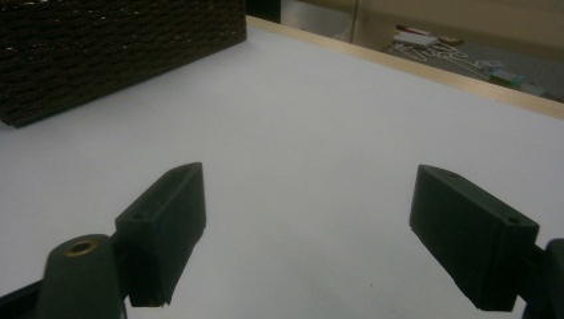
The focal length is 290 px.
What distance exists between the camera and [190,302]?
18.8cm

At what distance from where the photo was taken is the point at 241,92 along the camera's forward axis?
389 mm

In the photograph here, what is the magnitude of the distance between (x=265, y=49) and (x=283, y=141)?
253 mm

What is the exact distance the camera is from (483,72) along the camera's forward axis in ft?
5.858

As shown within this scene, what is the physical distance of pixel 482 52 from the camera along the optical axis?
6.636 ft

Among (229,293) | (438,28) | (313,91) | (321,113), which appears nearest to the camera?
(229,293)

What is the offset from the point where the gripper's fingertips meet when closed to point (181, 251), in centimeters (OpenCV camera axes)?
(-3.7, 1.9, -3.2)

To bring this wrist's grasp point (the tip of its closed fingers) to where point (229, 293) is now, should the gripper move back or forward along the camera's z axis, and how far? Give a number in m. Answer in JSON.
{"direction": "forward", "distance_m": 0.080}

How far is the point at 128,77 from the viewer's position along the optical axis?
0.396m

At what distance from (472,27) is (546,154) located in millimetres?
1422

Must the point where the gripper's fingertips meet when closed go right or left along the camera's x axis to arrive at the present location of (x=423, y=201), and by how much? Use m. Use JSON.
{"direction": "right", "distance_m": 0.035}

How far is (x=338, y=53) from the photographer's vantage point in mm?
480

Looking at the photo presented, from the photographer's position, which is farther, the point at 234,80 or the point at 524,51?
the point at 524,51

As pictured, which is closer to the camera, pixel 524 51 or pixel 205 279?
pixel 205 279

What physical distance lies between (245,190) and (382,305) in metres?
0.139

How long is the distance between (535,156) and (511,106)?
96 millimetres

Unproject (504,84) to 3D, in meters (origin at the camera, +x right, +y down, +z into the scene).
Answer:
(1.270, -0.428, 1.632)

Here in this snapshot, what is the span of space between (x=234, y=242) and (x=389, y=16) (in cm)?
179.4

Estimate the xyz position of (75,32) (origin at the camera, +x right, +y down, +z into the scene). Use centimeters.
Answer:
(-24.0, -14.8, 33.4)

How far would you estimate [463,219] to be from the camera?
0.074 metres

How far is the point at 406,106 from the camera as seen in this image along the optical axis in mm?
358

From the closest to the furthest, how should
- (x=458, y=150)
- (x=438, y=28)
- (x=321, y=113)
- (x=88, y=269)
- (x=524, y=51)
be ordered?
(x=88, y=269)
(x=458, y=150)
(x=321, y=113)
(x=524, y=51)
(x=438, y=28)

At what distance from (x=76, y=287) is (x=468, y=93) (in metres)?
0.449

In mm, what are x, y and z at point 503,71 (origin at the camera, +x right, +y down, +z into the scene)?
(1358, -541, 1755)

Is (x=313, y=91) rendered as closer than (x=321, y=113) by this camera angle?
No

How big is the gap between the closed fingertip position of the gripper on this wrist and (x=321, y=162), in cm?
17.5

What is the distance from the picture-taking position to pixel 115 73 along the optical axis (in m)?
0.381
